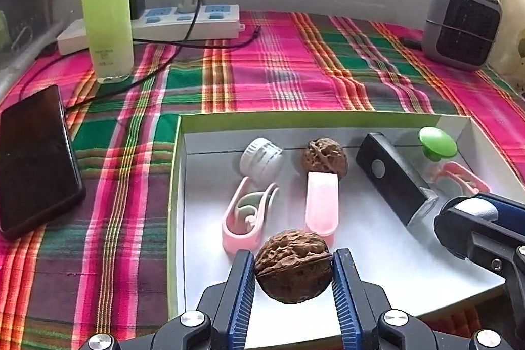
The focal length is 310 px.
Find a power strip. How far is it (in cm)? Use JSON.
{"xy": [182, 20], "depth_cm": 33.4}
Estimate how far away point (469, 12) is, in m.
0.34
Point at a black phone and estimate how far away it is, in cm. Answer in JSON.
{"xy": [35, 160], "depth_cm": 17.8}
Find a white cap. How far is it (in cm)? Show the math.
Position in the image: (261, 156)
Edges: (250, 178), (273, 143)
Size in pixels = √((273 - 250)² + (178 - 143)²) = 42 px
True size ≈ 2.6 cm
Depth = focal length · true size / size in pixels = 310 · 2.6 / 42 = 19.2 cm
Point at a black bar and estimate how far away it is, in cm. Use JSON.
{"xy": [396, 182], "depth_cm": 19.7}
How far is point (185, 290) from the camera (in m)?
0.15
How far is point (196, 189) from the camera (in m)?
0.19
